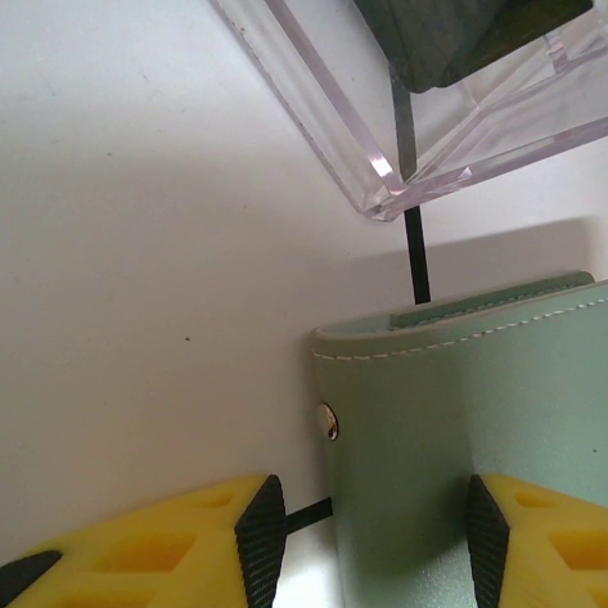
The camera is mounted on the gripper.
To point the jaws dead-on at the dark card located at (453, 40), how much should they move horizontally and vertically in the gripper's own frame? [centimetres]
right by 1.2 centimetres, up by 7.5 centimetres
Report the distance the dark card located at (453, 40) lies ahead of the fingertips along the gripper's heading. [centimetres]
about 2.4 centimetres
